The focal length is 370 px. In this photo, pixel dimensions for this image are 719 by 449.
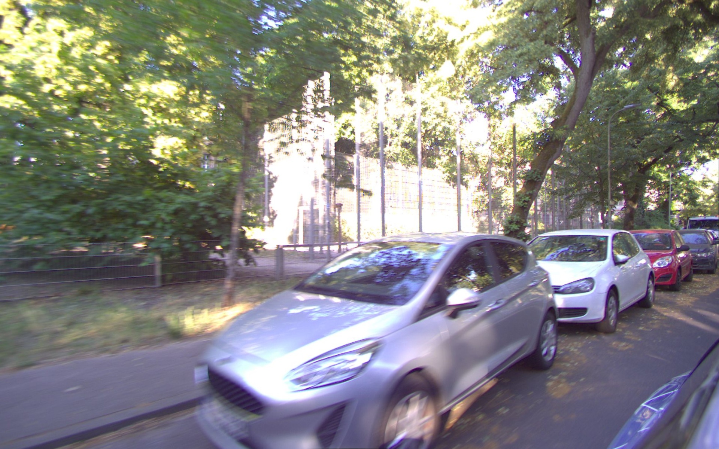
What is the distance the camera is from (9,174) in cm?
653

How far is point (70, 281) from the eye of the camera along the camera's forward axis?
649 centimetres

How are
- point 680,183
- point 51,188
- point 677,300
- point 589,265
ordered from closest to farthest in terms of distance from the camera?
1. point 589,265
2. point 51,188
3. point 677,300
4. point 680,183

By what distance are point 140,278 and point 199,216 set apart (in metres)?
1.62

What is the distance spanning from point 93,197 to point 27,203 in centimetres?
120

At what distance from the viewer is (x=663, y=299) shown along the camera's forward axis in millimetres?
7655

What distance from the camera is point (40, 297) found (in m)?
5.90

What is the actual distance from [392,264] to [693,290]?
8468mm

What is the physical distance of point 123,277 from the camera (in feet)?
22.3

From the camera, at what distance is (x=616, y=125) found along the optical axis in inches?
925

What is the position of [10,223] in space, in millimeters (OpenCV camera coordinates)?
(-5615, 45, 6062)

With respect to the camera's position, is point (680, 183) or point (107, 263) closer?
point (107, 263)

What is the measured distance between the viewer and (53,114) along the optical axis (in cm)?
703

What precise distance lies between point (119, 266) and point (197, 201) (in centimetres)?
234

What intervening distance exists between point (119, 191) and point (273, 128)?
4.15 m

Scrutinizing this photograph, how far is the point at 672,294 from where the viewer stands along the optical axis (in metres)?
8.17

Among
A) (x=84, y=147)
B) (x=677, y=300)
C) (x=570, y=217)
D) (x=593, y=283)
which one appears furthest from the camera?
(x=570, y=217)

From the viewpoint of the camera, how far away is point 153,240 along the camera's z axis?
681 centimetres

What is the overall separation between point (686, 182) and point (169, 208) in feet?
161

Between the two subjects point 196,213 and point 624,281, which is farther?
point 196,213

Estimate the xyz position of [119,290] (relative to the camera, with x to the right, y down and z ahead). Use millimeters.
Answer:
(-4153, 1198, 6555)

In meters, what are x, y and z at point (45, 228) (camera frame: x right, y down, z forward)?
(-5.19, 0.14, 6.23)

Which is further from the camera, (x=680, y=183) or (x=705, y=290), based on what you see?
(x=680, y=183)
